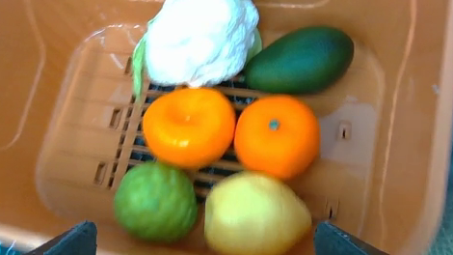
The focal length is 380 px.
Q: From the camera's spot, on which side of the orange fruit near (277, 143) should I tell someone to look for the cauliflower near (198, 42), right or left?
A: left
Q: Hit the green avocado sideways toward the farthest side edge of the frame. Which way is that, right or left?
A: left
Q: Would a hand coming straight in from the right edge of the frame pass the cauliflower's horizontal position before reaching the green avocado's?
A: no
